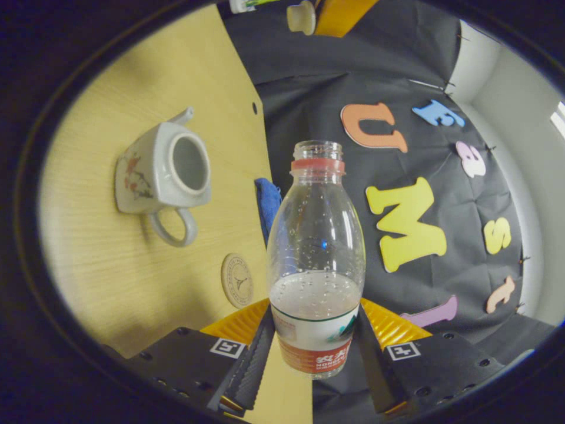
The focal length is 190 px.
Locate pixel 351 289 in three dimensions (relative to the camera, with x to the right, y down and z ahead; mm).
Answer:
(35, 47, 88)

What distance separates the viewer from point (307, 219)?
0.091 m

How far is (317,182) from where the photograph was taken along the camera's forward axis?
0.096 metres

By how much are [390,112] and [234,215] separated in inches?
36.75

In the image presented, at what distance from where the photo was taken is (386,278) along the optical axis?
21.54 inches

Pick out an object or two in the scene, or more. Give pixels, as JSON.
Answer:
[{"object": "water bottle", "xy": [316, 235]}, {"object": "teapot lid", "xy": [301, 16]}]

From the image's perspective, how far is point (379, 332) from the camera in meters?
0.071

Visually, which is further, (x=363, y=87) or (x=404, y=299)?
(x=363, y=87)

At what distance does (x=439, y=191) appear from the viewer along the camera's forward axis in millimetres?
592

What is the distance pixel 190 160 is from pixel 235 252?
0.213 meters

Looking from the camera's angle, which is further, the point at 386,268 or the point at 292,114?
the point at 292,114

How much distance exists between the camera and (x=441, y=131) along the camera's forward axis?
677 millimetres

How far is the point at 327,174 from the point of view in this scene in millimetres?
95

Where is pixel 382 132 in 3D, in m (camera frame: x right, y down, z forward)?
(0.432, -0.416, 0.699)

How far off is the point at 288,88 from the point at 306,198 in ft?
3.312

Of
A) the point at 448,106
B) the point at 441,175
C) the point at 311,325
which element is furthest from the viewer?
the point at 448,106

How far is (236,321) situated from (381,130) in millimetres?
914

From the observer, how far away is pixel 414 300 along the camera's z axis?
0.490 meters
